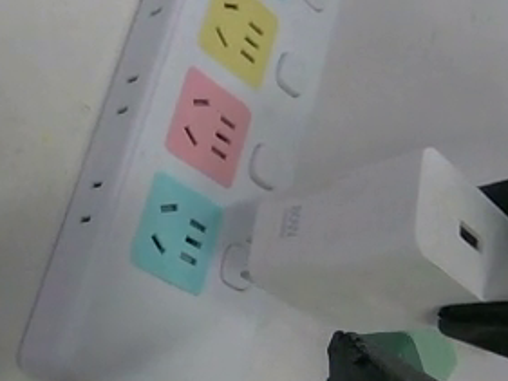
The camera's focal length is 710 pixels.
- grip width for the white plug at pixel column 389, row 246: 7 cm
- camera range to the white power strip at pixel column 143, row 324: 23 cm
